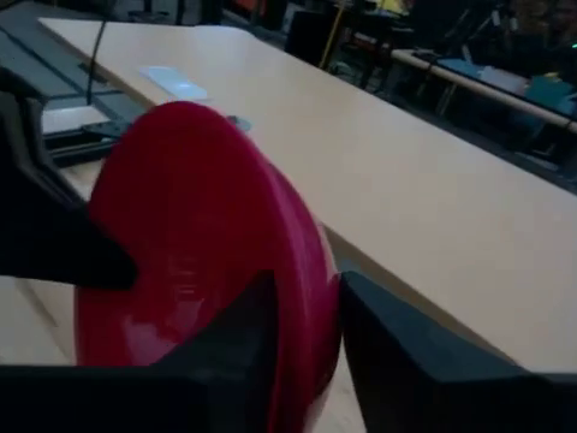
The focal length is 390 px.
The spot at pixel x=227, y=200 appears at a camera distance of 0.13 metres.
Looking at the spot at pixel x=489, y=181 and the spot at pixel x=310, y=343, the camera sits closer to the spot at pixel x=310, y=343.
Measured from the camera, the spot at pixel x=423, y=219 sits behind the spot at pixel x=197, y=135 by 0.53 metres.
